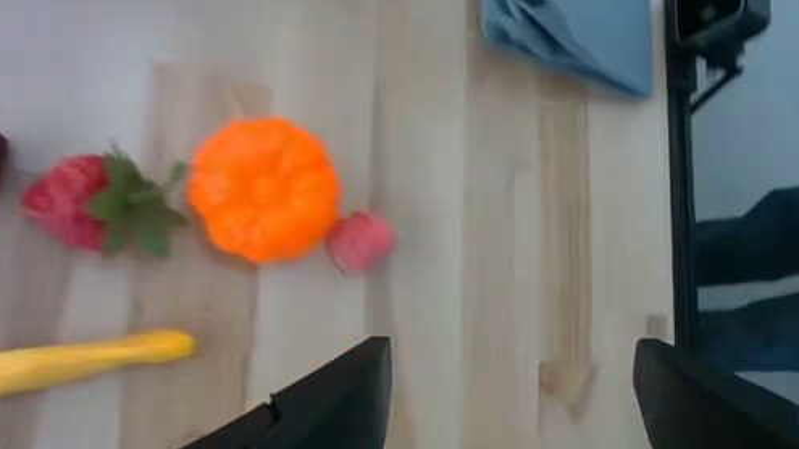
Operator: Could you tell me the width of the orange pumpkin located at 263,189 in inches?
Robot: 2
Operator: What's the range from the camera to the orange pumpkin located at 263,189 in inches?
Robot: 7
